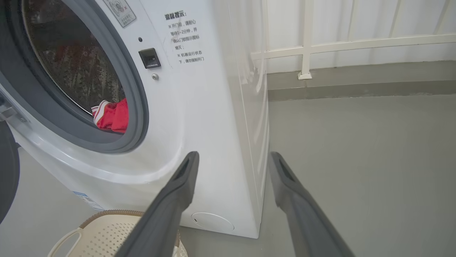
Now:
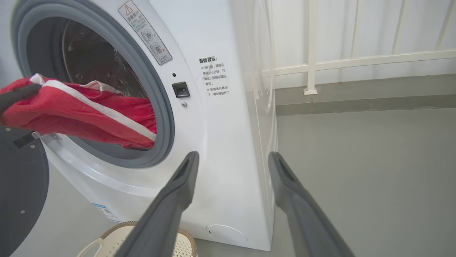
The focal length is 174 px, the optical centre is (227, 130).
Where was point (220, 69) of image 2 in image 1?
[191, 27]
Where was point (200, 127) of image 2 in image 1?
[176, 105]
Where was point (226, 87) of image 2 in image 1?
[199, 52]
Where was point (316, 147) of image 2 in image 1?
[308, 133]
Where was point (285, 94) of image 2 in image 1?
[278, 78]
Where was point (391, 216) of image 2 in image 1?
[382, 202]
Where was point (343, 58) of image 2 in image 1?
[339, 40]
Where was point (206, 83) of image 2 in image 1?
[176, 47]
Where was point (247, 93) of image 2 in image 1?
[226, 60]
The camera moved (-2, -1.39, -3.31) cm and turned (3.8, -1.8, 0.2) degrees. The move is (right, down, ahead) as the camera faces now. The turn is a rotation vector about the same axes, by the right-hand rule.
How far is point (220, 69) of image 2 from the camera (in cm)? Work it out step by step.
In image 1: (191, 27)
Lens distortion: small
Corrected for the turn = (191, 27) rotated by (-3.8, 1.8, -0.2) degrees = (198, 43)
Disparity in y = 43 - 69 = -26 px
Pixels from centre = 43 - 130 = -87 px
Depth = (focal length * move down - pixels from centre * move ahead) / disparity = (174 * (-1.39) - (-87) * (-3.31)) / (-26) = (-241.86 - 287.97) / (-26) = -529.83 / (-26) = 20.4 cm
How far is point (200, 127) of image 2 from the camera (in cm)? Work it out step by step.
In image 1: (176, 105)
Lens distortion: small
Corrected for the turn = (176, 105) rotated by (-3.8, 1.8, -0.2) degrees = (182, 117)
Disparity in x = 182 - 200 = -18 px
Pixels from centre = 182 - 227 = -45 px
Depth = (focal length * move right - pixels from centre * move ahead) / disparity = (174 * (-2) - (-45) * (-3.31)) / (-18) = (-348 - 148.95) / (-18) = -496.95 / (-18) = 27.6 cm
